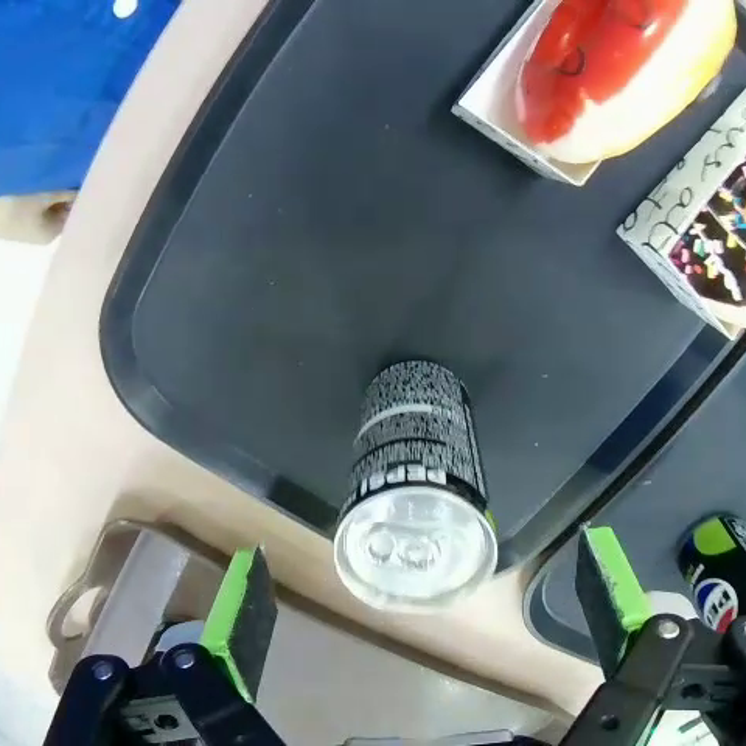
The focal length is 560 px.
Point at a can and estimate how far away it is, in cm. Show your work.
Pixel: (415, 484)
Edges: (352, 484), (485, 484)
Size in pixels = 485 - 352 = 133 px
Real size ~ 4.2 cm
Distance = focal length * real size / size in pixels = 560 * 4.2 / 133 = 17.7 cm
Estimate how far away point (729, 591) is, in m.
0.251
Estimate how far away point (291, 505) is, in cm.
29.5
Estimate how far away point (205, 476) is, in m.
0.297
